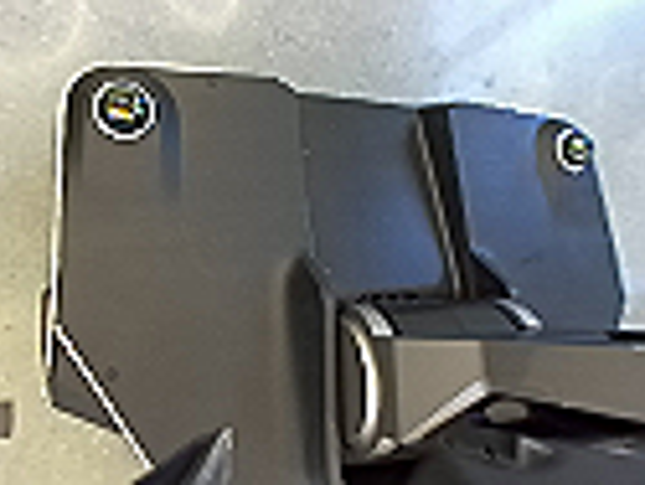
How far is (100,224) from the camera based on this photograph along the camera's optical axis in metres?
0.397

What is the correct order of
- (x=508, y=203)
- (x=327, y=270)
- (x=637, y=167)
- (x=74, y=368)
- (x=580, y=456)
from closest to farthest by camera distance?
(x=580, y=456)
(x=74, y=368)
(x=327, y=270)
(x=508, y=203)
(x=637, y=167)

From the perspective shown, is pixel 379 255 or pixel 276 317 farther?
pixel 379 255

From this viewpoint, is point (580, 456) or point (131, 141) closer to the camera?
point (580, 456)

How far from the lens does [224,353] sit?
40.5cm

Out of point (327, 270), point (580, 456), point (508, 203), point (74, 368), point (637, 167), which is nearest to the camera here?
point (580, 456)

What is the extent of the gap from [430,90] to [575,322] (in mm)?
536

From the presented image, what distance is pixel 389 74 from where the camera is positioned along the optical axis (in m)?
0.896

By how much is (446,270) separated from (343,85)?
1.499 ft

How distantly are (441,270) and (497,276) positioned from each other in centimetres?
6.1

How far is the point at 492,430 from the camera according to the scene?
32.5cm

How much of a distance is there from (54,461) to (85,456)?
0.132ft

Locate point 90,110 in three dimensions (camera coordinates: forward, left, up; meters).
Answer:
(0.403, 0.206, 0.117)

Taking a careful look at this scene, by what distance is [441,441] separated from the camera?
0.351 m

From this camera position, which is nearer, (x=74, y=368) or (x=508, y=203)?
(x=74, y=368)

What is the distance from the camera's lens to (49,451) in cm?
63.3

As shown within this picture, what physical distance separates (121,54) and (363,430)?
25.62 inches

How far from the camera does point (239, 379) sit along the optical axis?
1.322ft

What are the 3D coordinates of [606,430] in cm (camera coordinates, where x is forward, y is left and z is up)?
(27.4, -16.0, -10.7)

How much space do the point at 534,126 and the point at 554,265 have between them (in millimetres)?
181

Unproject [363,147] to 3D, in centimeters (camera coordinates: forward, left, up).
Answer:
(56.8, -4.9, 11.5)

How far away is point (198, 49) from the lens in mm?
762

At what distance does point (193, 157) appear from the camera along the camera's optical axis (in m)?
0.437
